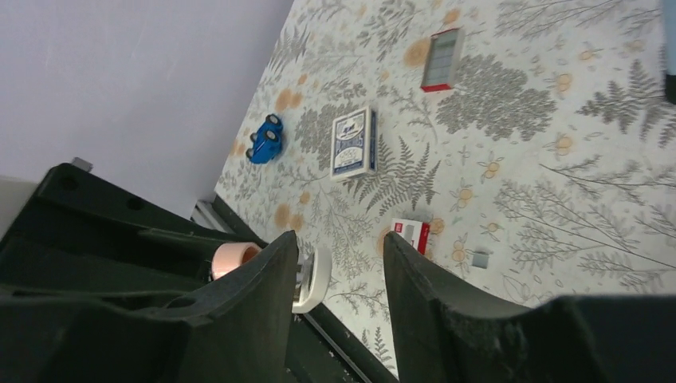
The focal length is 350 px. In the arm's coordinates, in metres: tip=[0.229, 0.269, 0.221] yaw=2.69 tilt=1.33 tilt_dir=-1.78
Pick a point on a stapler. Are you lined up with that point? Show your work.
Stapler: pixel (313, 279)
Where the gripper would land if lowered straight down: (513, 280)
Gap right in the image ≈ -0.028 m
Gap up in the image ≈ -0.015 m
Image right, in the arm's axes = (cos(yaw), sin(yaw)) = (cos(2.69), sin(2.69)) = (-0.900, 0.436)
Image up, in the arm's axes = (-sin(yaw), cos(yaw)) = (-0.436, -0.900)
Move = gap right * image right + gap up * image up = -0.028 * (-0.900, 0.436) + (-0.015) * (-0.436, -0.900) = (0.032, 0.001) m
Goal = tip + move = (0.229, 0.269) + (0.032, 0.001) = (0.261, 0.270) m
Length of the move = sqrt(0.032^2 + 0.001^2) = 0.032 m
Lined up (within 0.02 m)? 0.032 >= 0.02, so no
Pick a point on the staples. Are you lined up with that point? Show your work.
Staples: pixel (479, 258)
Where the gripper would land if lowered straight down: (513, 280)
Gap right in the image ≈ -0.026 m
Gap up in the image ≈ 0.021 m
Image right, in the arm's axes = (cos(yaw), sin(yaw)) = (cos(2.69), sin(2.69)) = (-0.900, 0.436)
Image up, in the arm's axes = (-sin(yaw), cos(yaw)) = (-0.436, -0.900)
Move = gap right * image right + gap up * image up = -0.026 * (-0.900, 0.436) + 0.021 * (-0.436, -0.900) = (0.014, -0.030) m
Goal = tip + move = (0.229, 0.269) + (0.014, -0.030) = (0.243, 0.239) m
Length of the move = sqrt(0.014^2 + (-0.030)^2) = 0.033 m
Lined up (within 0.02 m)? 0.033 >= 0.02, so no
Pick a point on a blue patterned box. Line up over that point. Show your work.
Blue patterned box: pixel (353, 144)
Where the gripper would land if lowered straight down: (513, 280)
Gap right in the image ≈ -0.158 m
Gap up in the image ≈ 0.181 m
Image right, in the arm's axes = (cos(yaw), sin(yaw)) = (cos(2.69), sin(2.69)) = (-0.900, 0.436)
Image up, in the arm's axes = (-sin(yaw), cos(yaw)) = (-0.436, -0.900)
Move = gap right * image right + gap up * image up = -0.158 * (-0.900, 0.436) + 0.181 * (-0.436, -0.900) = (0.063, -0.232) m
Goal = tip + move = (0.229, 0.269) + (0.063, -0.232) = (0.292, 0.037) m
Length of the move = sqrt(0.063^2 + (-0.232)^2) = 0.240 m
Already lined up (within 0.02 m)? 0.240 >= 0.02, so no
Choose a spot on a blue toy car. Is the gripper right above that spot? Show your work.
Blue toy car: pixel (265, 137)
Where the gripper would land if lowered straight down: (513, 280)
Gap right in the image ≈ -0.322 m
Gap up in the image ≈ 0.245 m
Image right, in the arm's axes = (cos(yaw), sin(yaw)) = (cos(2.69), sin(2.69)) = (-0.900, 0.436)
Image up, in the arm's axes = (-sin(yaw), cos(yaw)) = (-0.436, -0.900)
Move = gap right * image right + gap up * image up = -0.322 * (-0.900, 0.436) + 0.245 * (-0.436, -0.900) = (0.183, -0.361) m
Goal = tip + move = (0.229, 0.269) + (0.183, -0.361) = (0.412, -0.092) m
Length of the move = sqrt(0.183^2 + (-0.361)^2) = 0.405 m
Lined up (within 0.02 m)? 0.405 >= 0.02, so no
